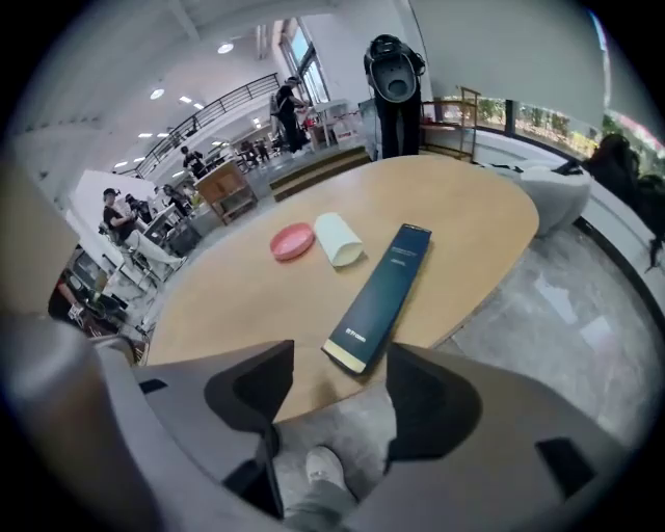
What is the distance between the camera and the desk at pixel (x=467, y=218)? Answer in cm.
about 20.0 cm

Distance from camera to the pink lid at pixel (x=291, y=240) minus distance to the dark blue box at pixel (x=379, y=295): what is it? Answer in cm.
about 13.7 cm

Give me the range from the camera to the white cup at pixel (x=338, y=238). Answer in cm.
about 20.3 cm

distance camera the point at (x=323, y=295)
Answer in cm.
about 19.0 cm

the depth at the point at (x=374, y=125)? Answer in cm.
about 140.2 cm

Of the two, the point at (x=362, y=141) and the point at (x=314, y=151), which one is farther back?
the point at (x=314, y=151)

